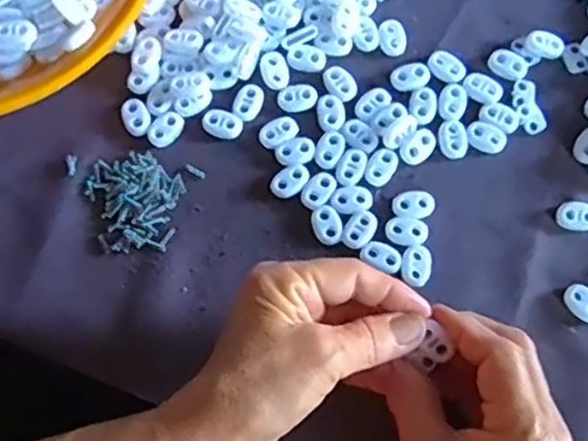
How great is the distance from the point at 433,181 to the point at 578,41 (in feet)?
0.417

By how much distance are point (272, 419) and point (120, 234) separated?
15.2cm

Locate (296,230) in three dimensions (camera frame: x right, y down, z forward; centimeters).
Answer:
(0.1, 0.6, 37.2)

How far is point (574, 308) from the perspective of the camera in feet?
1.172

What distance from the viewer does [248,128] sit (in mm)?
390

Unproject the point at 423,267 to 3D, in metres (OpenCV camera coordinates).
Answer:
(0.069, 0.026, 0.363)

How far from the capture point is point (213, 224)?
37.4cm

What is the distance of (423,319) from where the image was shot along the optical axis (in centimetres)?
30.3

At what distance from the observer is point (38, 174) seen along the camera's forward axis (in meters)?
0.380

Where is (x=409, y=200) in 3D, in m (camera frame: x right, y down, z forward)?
(0.064, -0.010, 0.374)

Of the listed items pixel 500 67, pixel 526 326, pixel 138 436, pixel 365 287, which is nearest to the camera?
pixel 138 436

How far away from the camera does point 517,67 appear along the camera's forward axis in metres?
0.400

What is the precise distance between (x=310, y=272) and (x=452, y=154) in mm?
137

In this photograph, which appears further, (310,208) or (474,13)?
(474,13)

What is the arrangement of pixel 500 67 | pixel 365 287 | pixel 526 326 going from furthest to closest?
pixel 500 67, pixel 526 326, pixel 365 287

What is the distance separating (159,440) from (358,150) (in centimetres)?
19.5

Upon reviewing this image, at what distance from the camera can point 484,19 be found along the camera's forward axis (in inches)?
16.37

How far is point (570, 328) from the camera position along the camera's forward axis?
14.01 inches

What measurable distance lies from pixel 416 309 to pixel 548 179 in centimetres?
13.5

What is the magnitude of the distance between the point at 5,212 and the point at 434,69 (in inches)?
10.05

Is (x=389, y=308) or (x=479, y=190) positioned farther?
(x=479, y=190)

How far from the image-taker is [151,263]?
36.6 centimetres

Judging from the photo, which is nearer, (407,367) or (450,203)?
(407,367)
